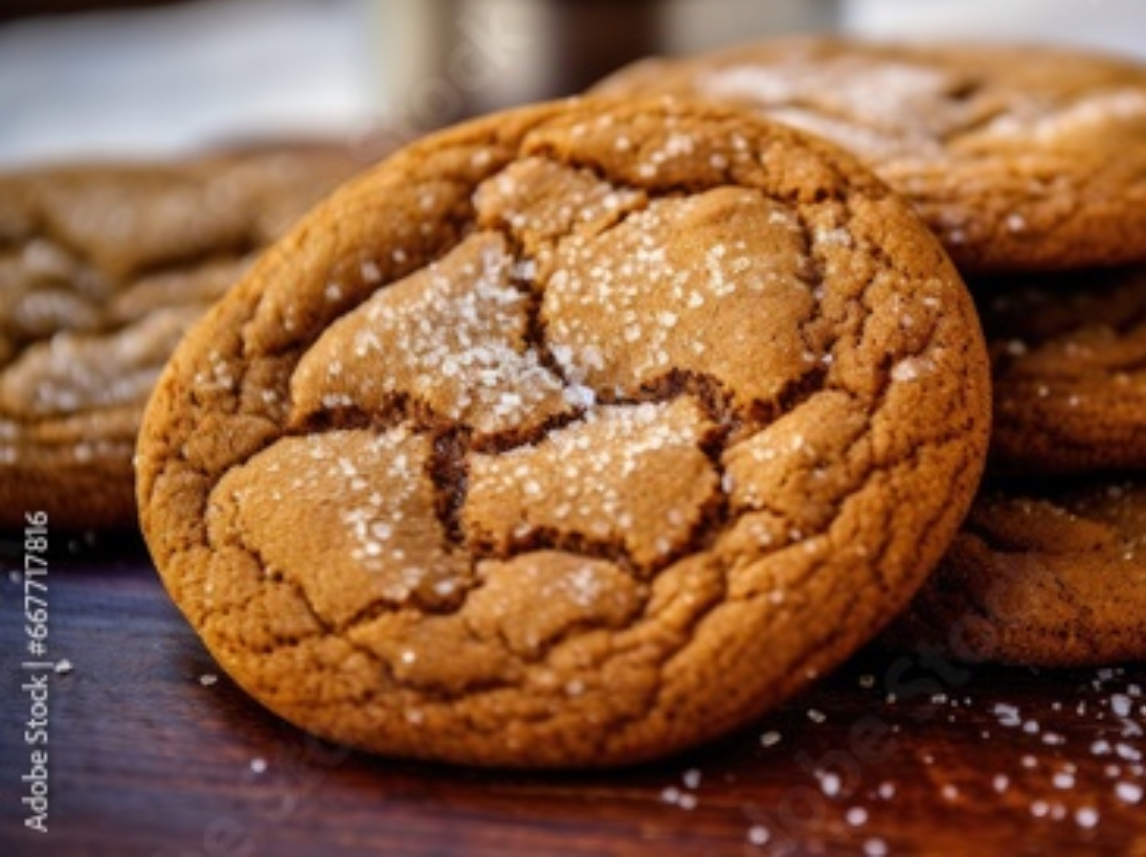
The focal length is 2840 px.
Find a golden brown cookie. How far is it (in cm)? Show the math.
Position in the image: (566, 434)
Edges: (152, 554), (974, 321)
Apparent size = sqrt((974 - 152)**2 + (554 - 321)**2) = 854 px
Physical size ~ 8.0 cm
Distance from the camera = focal length * physical size / apparent size = 2840 * 8.0 / 854 = 26.6 cm
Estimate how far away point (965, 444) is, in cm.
26.3
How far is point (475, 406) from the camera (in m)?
0.268
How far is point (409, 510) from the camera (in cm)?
26.3
